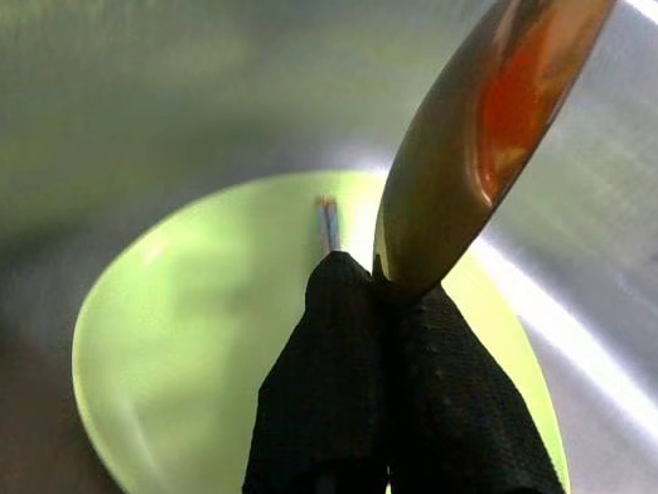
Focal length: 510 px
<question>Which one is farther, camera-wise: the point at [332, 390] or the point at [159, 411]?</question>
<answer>point at [159, 411]</answer>
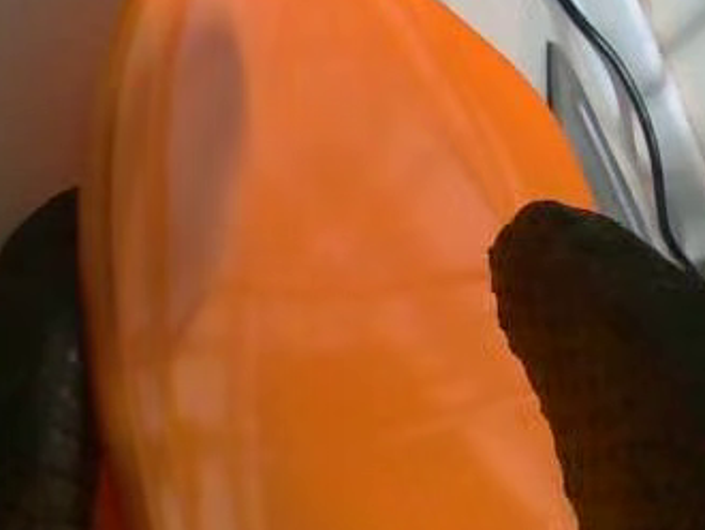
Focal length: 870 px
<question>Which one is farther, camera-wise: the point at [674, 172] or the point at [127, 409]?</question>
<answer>point at [674, 172]</answer>
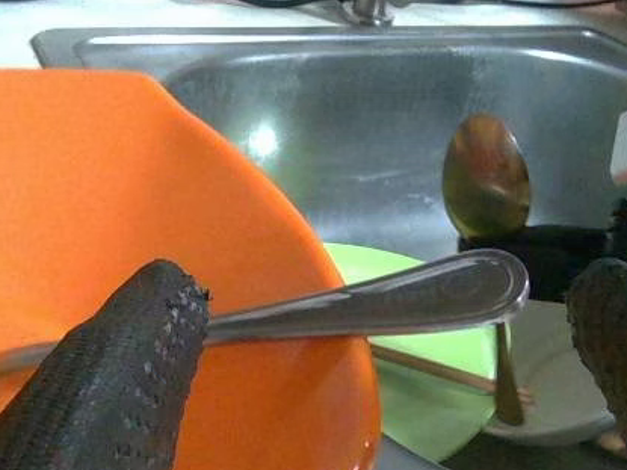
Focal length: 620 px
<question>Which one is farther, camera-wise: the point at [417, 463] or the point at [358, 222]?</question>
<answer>point at [358, 222]</answer>
